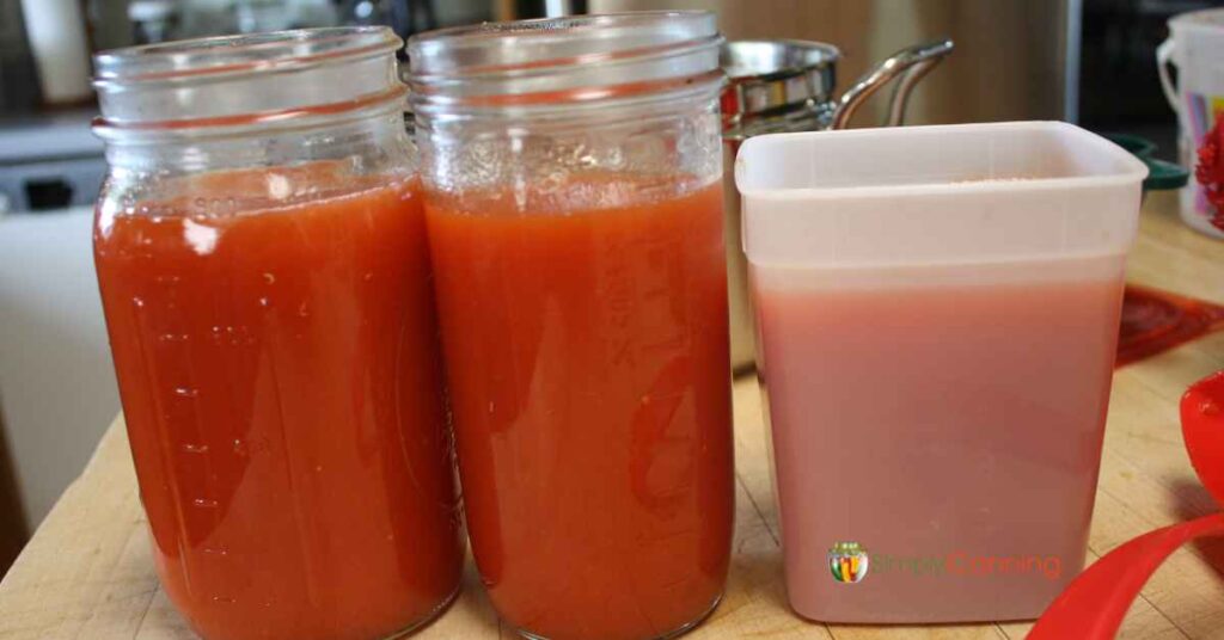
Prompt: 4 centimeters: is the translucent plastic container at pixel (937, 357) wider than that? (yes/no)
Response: yes

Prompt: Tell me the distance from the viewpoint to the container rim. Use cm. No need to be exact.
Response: 48 centimeters

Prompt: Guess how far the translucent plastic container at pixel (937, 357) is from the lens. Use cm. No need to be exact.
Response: 50 centimeters

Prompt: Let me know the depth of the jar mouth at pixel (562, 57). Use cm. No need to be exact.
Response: 48 centimeters

